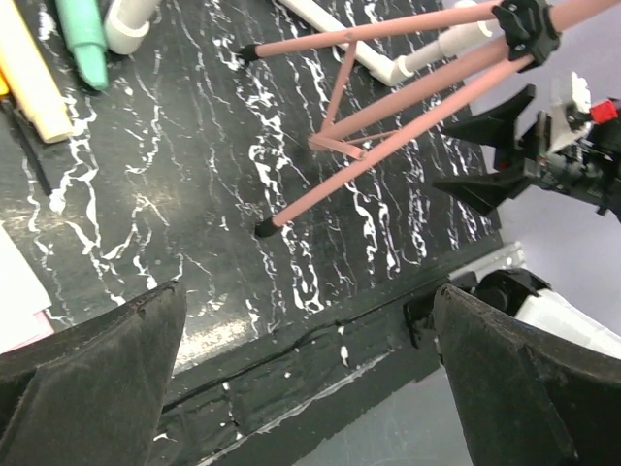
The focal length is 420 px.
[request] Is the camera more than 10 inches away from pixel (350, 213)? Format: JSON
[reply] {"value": true}
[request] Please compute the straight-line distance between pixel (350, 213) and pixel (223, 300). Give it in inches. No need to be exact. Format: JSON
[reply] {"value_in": 9}
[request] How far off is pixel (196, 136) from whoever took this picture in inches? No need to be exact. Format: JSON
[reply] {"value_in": 18}
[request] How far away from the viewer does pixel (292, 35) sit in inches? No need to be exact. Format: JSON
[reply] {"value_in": 22}
